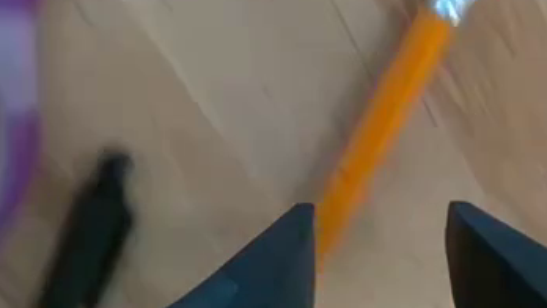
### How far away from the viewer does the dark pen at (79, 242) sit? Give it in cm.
Somewhere near 12.0 cm.

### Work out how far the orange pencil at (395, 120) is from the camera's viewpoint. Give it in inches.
Approximately 4.3 in.

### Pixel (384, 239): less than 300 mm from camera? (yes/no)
yes

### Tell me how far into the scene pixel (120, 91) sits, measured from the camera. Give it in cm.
Estimated at 11.2 cm.

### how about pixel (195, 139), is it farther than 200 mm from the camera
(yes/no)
no

